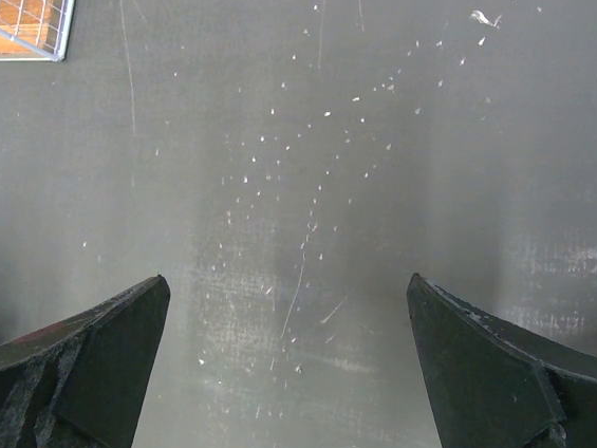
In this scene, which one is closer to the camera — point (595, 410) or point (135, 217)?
point (595, 410)

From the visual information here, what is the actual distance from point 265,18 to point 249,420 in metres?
0.215

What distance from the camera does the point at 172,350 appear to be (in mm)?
233

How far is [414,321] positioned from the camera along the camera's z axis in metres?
0.144

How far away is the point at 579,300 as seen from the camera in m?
0.164

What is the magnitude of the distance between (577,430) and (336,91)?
0.179m

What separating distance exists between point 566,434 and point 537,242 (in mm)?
124

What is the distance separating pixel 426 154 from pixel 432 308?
0.291 feet

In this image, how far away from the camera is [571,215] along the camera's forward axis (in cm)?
16.8

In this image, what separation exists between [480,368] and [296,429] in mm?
136

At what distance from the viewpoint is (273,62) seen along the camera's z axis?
224mm

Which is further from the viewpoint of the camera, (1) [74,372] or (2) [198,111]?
(2) [198,111]

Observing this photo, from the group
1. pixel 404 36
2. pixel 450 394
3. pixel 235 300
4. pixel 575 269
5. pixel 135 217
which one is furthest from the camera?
pixel 135 217

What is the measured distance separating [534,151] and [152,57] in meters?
0.218

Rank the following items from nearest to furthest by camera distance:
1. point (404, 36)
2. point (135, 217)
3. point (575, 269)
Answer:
point (575, 269) < point (404, 36) < point (135, 217)

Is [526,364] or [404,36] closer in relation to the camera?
[526,364]

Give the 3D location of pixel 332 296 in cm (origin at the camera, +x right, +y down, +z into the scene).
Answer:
(1.6, 3.5, 20.2)

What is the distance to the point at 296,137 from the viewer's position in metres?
0.216

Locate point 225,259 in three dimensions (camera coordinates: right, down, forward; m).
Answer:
(-0.040, 0.019, 0.225)

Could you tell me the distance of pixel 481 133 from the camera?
183 millimetres

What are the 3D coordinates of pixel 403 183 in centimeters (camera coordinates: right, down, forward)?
(4.9, -1.9, 19.4)

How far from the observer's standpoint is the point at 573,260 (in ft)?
0.546

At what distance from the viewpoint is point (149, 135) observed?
0.251 m
